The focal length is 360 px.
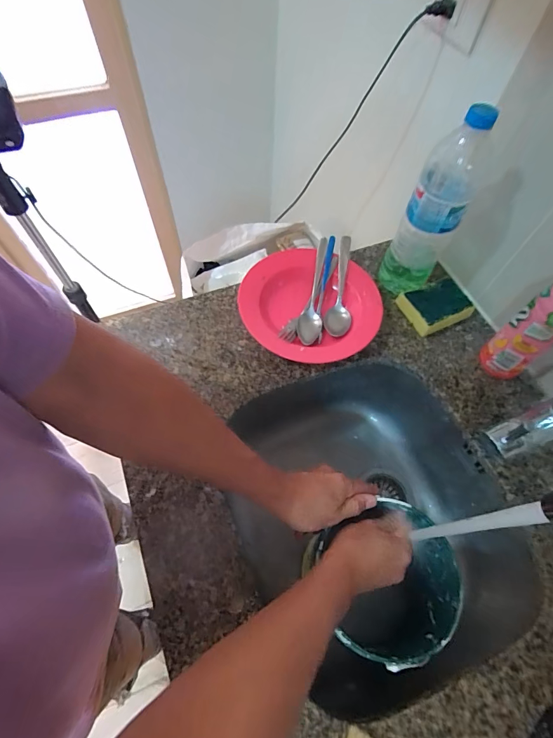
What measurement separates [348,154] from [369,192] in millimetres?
113

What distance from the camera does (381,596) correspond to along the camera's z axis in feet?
1.804

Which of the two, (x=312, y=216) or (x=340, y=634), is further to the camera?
(x=312, y=216)

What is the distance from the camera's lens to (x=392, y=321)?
0.575 meters

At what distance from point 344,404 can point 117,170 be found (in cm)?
90.7

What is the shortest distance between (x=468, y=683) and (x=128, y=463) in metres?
0.444

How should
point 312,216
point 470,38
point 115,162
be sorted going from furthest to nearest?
1. point 115,162
2. point 312,216
3. point 470,38

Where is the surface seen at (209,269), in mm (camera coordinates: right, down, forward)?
(-156, -232, 843)

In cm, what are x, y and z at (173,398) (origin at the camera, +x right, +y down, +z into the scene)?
(-9.9, 2.8, 34.5)

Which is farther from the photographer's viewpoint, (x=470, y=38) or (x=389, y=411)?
(x=389, y=411)

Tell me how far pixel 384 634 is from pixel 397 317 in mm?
466

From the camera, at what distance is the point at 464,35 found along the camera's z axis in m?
0.463

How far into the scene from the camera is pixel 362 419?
0.706 m

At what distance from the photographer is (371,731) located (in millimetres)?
352

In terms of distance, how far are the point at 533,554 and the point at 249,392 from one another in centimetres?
40.9

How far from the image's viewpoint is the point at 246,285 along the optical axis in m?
0.587

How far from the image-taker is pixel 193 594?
1.316 feet

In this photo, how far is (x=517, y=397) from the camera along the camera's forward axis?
52.0cm

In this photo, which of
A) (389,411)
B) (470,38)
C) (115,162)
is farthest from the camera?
(115,162)

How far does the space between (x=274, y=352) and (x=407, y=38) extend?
1.431 feet

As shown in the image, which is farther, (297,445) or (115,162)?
(115,162)

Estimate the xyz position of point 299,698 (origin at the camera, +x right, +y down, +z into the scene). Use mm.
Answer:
(17, 243, 268)

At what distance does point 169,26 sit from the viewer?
24.35 inches
